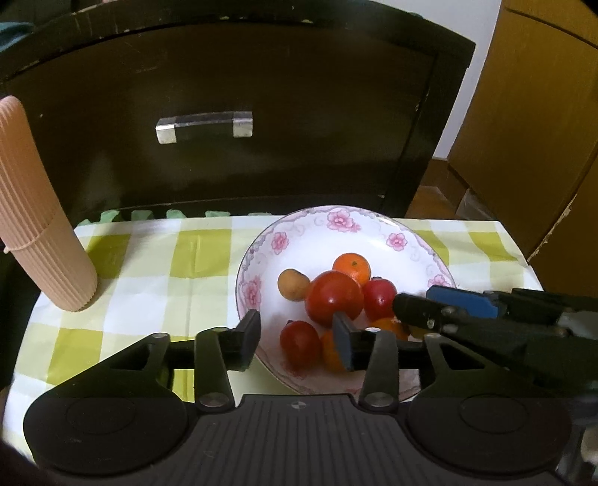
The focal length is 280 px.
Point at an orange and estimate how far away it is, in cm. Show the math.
Position in the image: (351, 264)
Edges: (338, 257), (370, 276)
Size in the image = √((370 − 338)² + (276 − 257)²) = 37 px
Physical size ≈ 3.1 cm
Depth = focal length × physical size ÷ size in the image = 280 × 3.1 ÷ 37 = 23.5 cm
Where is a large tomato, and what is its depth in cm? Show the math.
Position in the image: (333, 291)
Edges: (305, 307), (360, 288)
Size in the image = √((360 − 305)² + (307 − 288)²) = 58 px
Physical size ≈ 4.1 cm
Depth = focal length × physical size ÷ size in the image = 280 × 4.1 ÷ 58 = 19.8 cm
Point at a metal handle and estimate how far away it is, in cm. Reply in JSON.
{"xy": [185, 127], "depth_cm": 21.9}
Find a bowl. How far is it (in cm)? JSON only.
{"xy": [306, 240], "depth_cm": 25.7}
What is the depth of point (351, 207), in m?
0.263
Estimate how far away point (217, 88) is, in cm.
21.2
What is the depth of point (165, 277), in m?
0.232
